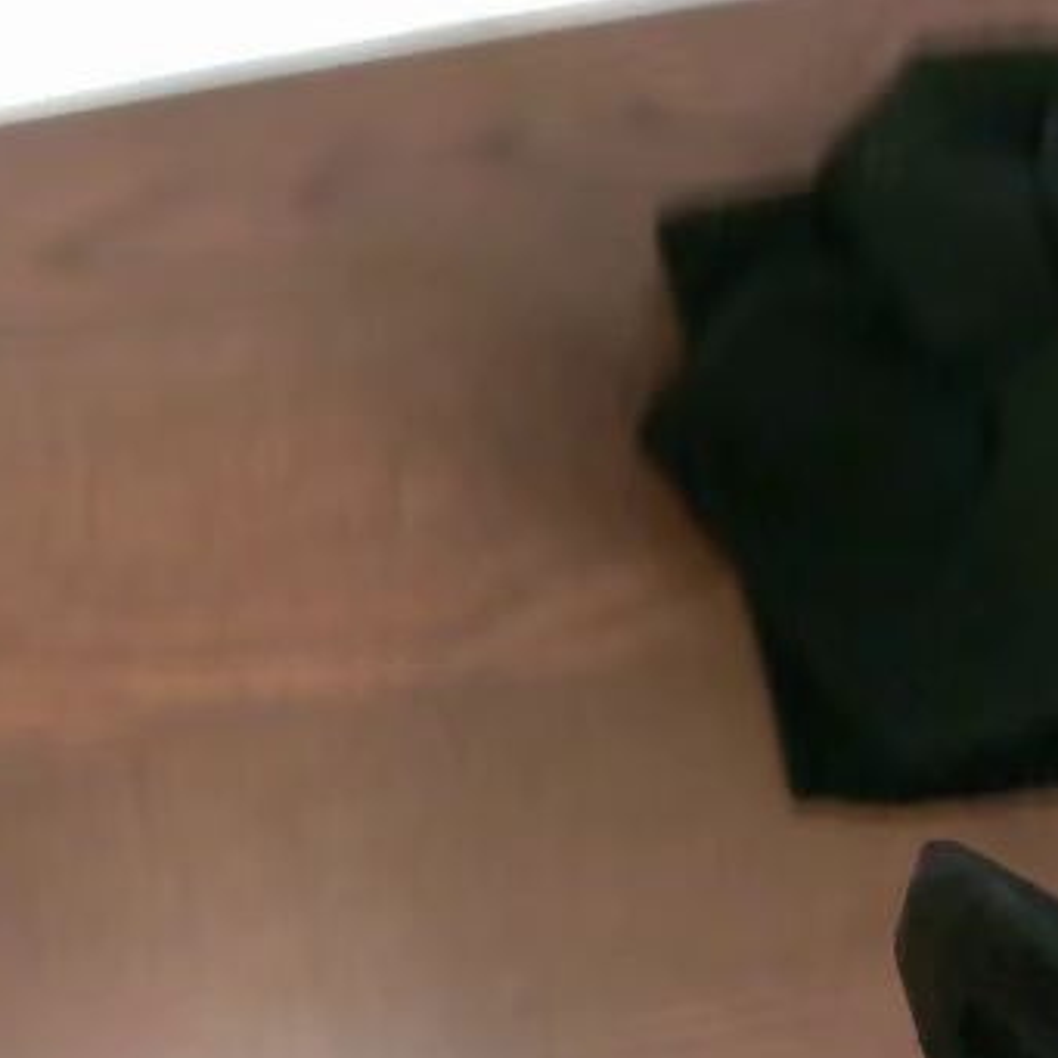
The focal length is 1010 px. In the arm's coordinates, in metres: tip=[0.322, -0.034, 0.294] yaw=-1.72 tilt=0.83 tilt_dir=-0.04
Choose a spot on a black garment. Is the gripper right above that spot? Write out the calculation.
Black garment: pixel (1028, 414)
Where the gripper would land: (510, 958)
Error right in the image ≈ 0.168 m
Error up in the image ≈ 0.154 m
Image right, in the arm's axes = (cos(yaw), sin(yaw)) = (cos(-1.72), sin(-1.72)) = (-0.149, -0.989)
Image up, in the arm's axes = (-sin(yaw), cos(yaw)) = (0.989, -0.149)
Move = error right · image right + error up · image up = 0.168 · (-0.149, -0.989) + 0.154 · (0.989, -0.149) = (0.127, -0.189) m
New position = tip + move = (0.322, -0.034) + (0.127, -0.189) = (0.449, -0.223) m
Length of the move = √(0.127² + (-0.189)²) = 0.228 m
Lined up (within 0.02 m)? 0.228 ≥ 0.02, so no
